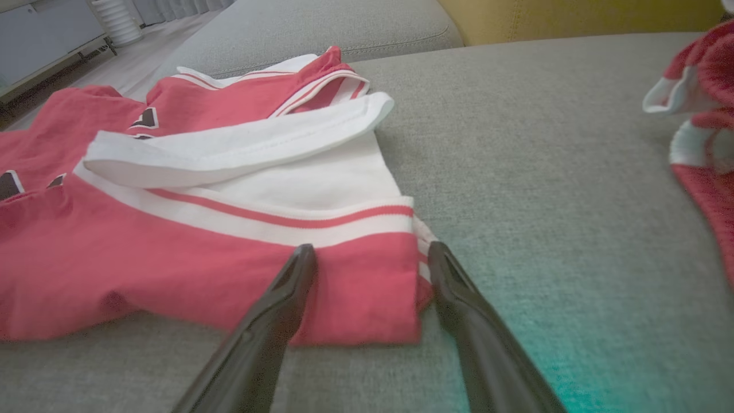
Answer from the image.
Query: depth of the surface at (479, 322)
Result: Around 2.8 in
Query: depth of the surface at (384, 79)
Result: Around 8.3 in
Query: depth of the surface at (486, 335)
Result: Around 2.7 in
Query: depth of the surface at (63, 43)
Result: Around 71.6 in
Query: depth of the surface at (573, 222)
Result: Around 4.1 in
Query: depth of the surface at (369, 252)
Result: Around 3.7 in
